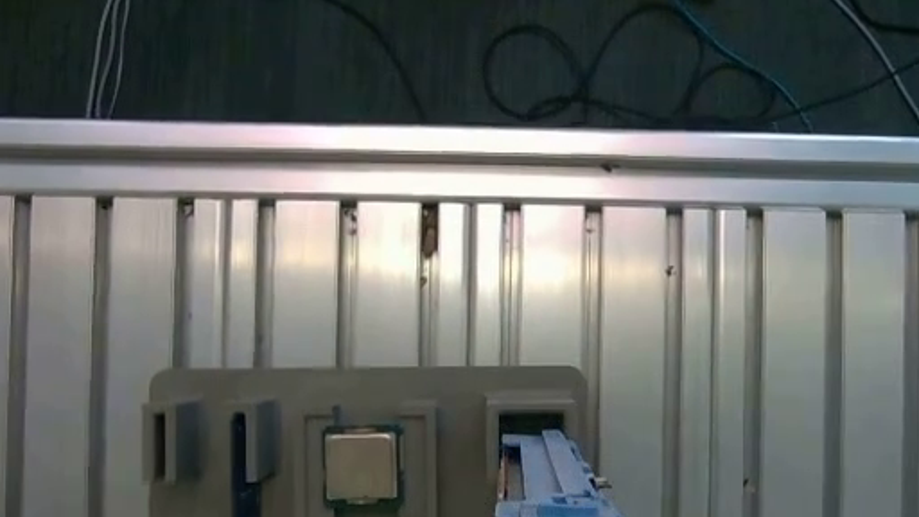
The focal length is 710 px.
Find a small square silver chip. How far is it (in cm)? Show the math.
Position in the image: (359, 456)
Edges: (360, 429), (360, 503)
Size in pixels = 503 − 429 = 74 px
True size ≈ 3.4 cm
Distance from the camera = focal length × true size ÷ size in pixels = 710 × 3.4 ÷ 74 = 32.6 cm
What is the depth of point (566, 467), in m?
0.183
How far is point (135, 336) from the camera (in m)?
0.344
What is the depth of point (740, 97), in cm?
120.6
